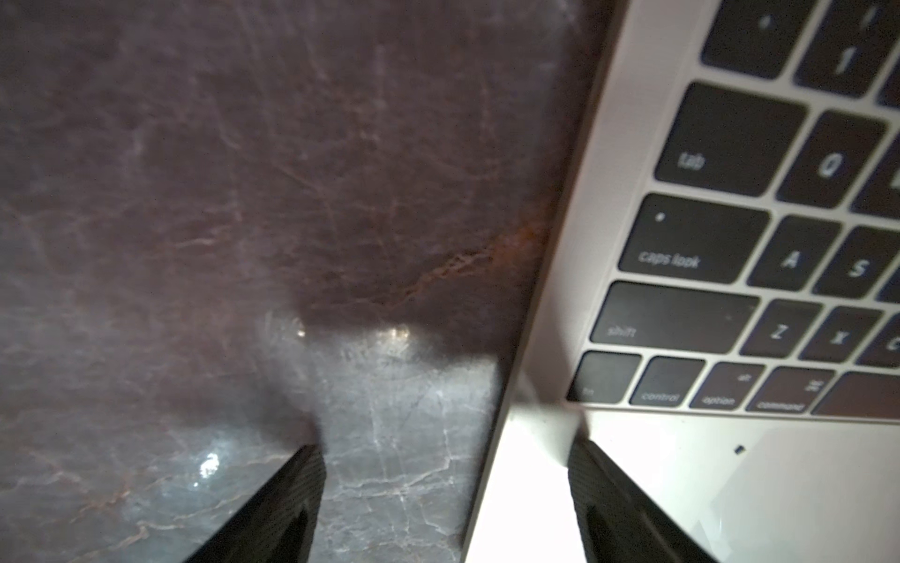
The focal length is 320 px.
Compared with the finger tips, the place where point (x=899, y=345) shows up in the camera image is higher.
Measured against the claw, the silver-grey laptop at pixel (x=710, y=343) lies right.
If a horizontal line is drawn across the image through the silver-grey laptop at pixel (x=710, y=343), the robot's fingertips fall below it.
